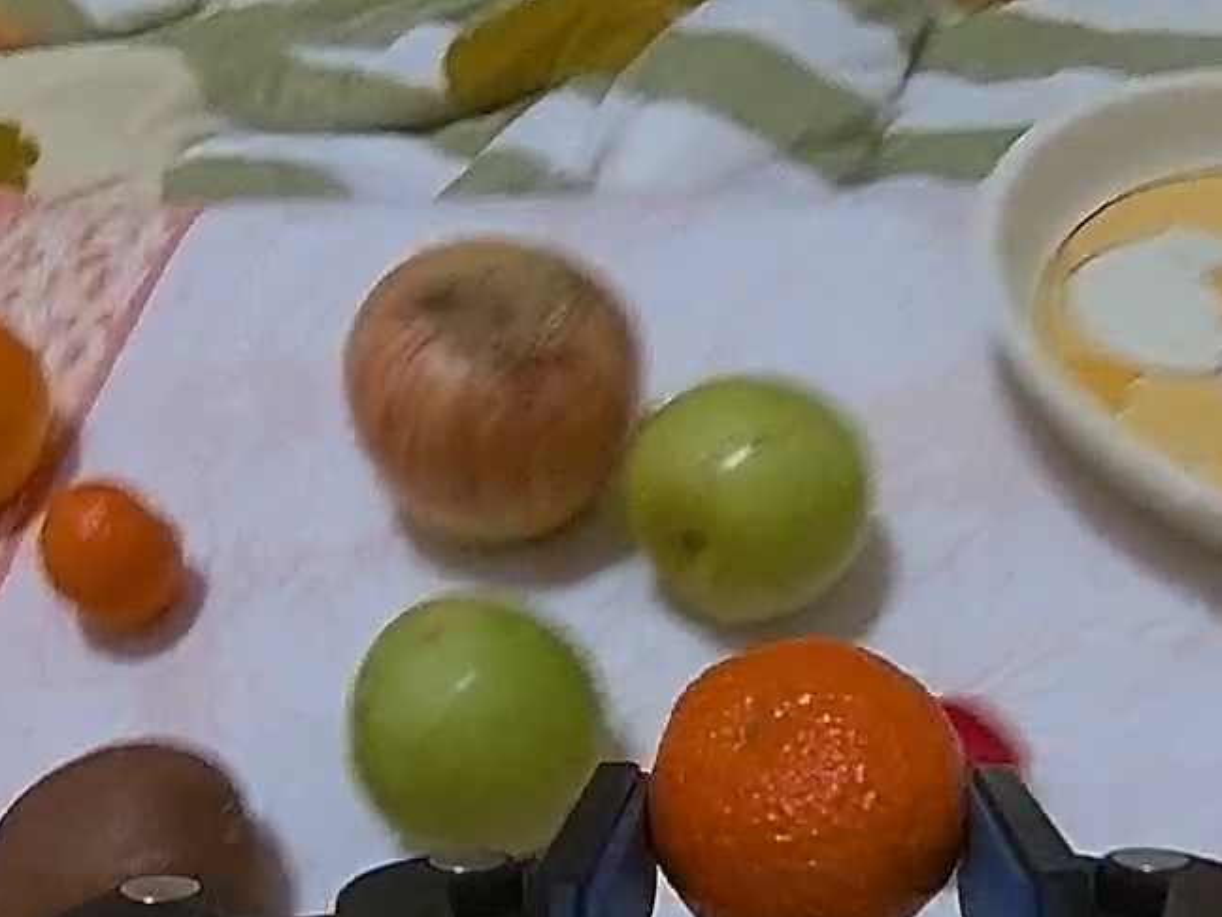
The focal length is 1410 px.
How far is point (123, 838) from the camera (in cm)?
23.8
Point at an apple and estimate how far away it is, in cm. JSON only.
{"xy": [751, 474], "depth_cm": 29.3}
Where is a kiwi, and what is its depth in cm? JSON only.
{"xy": [121, 816], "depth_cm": 24.2}
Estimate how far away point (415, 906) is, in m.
0.093
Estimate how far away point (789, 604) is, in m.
0.302
